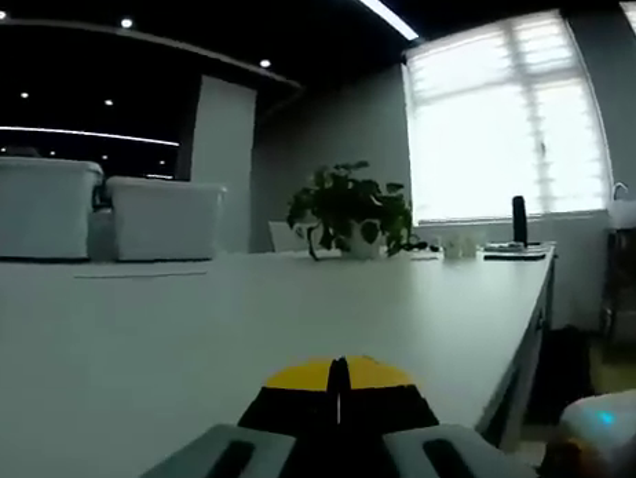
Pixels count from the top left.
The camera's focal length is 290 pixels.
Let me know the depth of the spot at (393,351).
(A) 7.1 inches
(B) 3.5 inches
A
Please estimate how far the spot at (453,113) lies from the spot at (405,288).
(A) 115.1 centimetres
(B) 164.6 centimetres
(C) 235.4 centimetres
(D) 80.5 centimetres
C
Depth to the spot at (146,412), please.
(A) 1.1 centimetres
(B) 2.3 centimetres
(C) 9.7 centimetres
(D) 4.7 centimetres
C
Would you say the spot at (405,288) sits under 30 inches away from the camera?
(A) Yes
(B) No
A
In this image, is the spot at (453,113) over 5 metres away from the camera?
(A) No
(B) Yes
A
